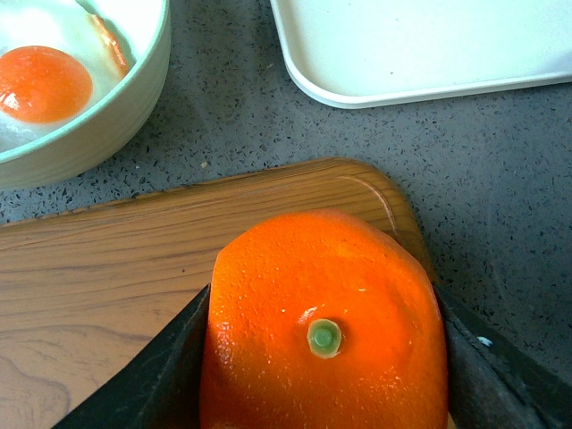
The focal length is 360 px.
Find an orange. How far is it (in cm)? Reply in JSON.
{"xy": [310, 281], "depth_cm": 8.0}
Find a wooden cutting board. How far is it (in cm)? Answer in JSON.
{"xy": [96, 277], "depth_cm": 13.2}
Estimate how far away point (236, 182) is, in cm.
15.0
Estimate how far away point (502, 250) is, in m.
0.16
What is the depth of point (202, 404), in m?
0.08
